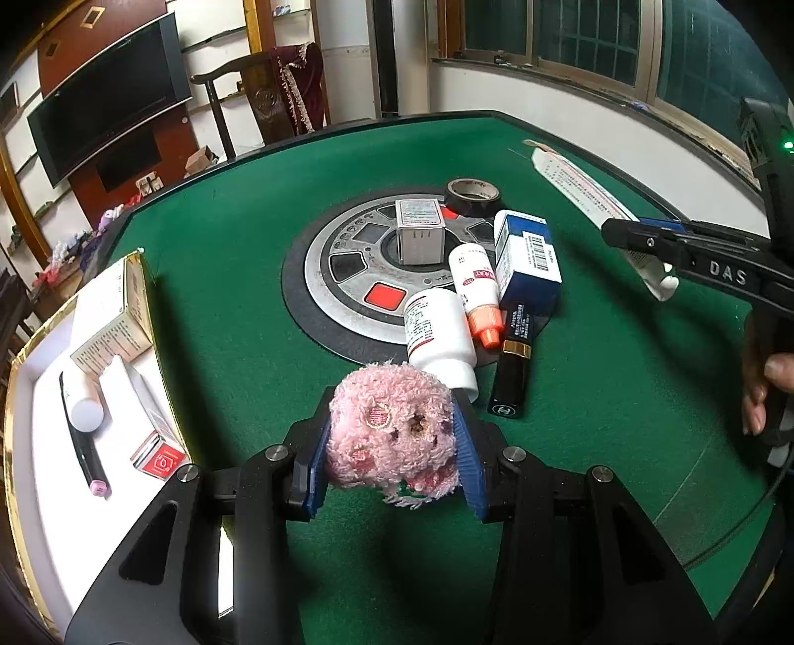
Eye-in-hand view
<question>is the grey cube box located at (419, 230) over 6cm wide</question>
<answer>no</answer>
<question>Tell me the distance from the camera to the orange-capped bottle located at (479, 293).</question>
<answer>about 17.9cm</answer>
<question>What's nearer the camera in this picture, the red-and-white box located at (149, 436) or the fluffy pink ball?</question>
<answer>the fluffy pink ball</answer>
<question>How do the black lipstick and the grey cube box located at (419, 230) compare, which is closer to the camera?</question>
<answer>the black lipstick</answer>
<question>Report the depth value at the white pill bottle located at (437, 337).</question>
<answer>about 14.7cm</answer>
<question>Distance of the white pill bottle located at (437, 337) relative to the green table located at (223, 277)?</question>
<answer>about 20.3cm</answer>
